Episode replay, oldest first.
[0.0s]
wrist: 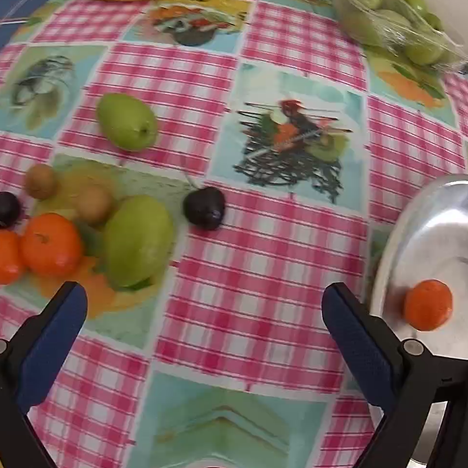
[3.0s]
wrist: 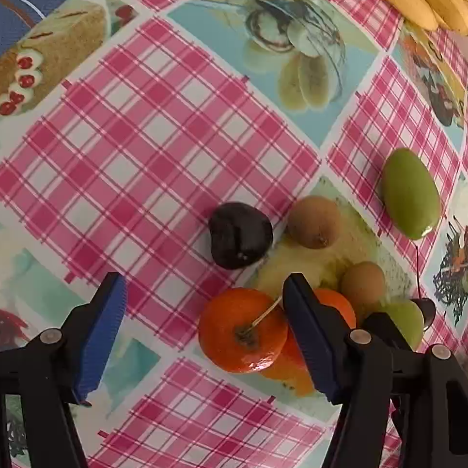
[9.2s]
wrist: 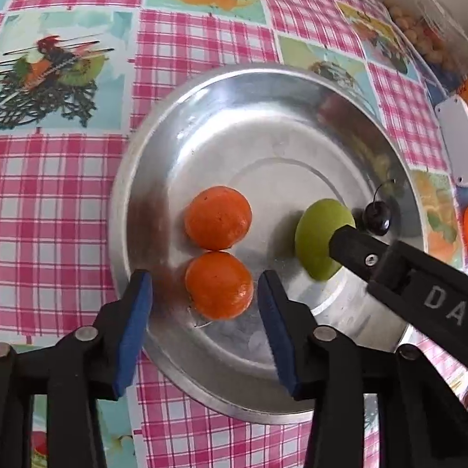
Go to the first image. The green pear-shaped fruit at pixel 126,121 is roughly 3.6 cm across.
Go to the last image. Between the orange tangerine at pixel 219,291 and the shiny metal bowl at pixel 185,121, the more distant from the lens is the shiny metal bowl.
